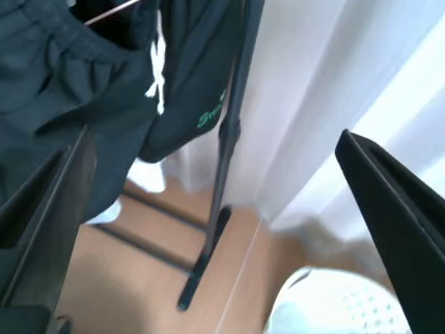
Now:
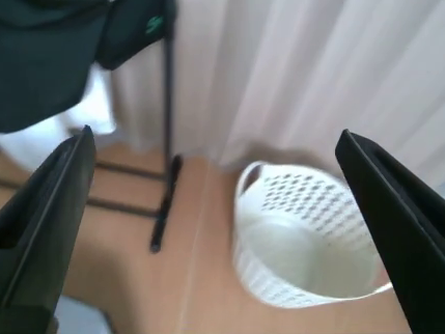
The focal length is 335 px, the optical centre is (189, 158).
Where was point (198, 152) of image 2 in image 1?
[250, 206]
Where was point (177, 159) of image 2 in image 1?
[226, 211]
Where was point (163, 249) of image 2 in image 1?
[191, 309]
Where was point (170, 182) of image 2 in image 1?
[213, 236]
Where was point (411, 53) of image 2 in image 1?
out of view
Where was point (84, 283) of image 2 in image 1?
[107, 326]
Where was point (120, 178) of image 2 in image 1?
[164, 220]
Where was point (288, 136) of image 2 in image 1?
[352, 225]
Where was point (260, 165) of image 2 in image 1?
[310, 265]
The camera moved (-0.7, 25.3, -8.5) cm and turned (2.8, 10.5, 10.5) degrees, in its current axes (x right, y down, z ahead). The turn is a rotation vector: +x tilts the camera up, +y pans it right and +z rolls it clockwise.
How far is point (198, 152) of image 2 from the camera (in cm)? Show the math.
In image 1: (250, 206)
Lens distortion: small
Corrected for the turn = (250, 206) rotated by (-2.8, -10.5, -10.5) degrees = (198, 215)
Disparity in y = 215 - 152 = 63 px
Pixels from centre = 215 - 158 = 57 px
Depth = (focal length × move down - pixels from centre × move ahead) / disparity = (335 × 25.3 - 57 × (-8.5)) / 63 = (8475.5 - (-484.5)) / 63 = 8960 / 63 = 142.2 cm
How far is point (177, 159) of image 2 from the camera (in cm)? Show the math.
In image 1: (226, 211)
Lens distortion: small
Corrected for the turn = (226, 211) rotated by (-2.8, -10.5, -10.5) degrees = (175, 225)
Disparity in y = 225 - 159 = 66 px
Pixels from centre = 225 - 158 = 67 px
Depth = (focal length × move down - pixels from centre × move ahead) / disparity = (335 × 25.3 - 67 × (-8.5)) / 66 = (8475.5 - (-569.5)) / 66 = 9045 / 66 = 137.0 cm
